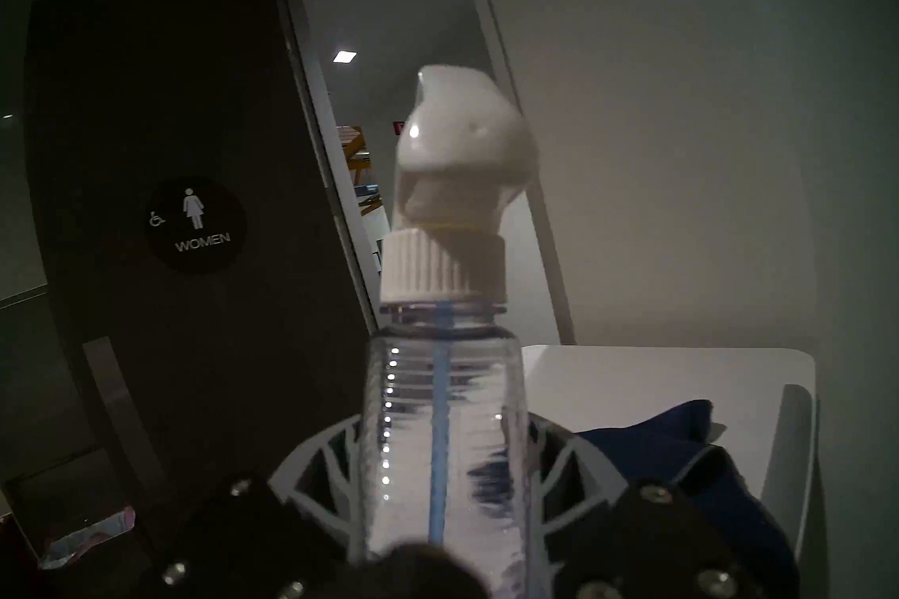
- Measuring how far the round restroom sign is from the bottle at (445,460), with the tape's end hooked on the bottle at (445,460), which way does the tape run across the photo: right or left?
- left
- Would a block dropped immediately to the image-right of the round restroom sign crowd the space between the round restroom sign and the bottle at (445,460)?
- yes
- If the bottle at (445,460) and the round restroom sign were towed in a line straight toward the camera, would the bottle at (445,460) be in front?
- yes
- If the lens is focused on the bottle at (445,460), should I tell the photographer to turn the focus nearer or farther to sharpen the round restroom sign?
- farther
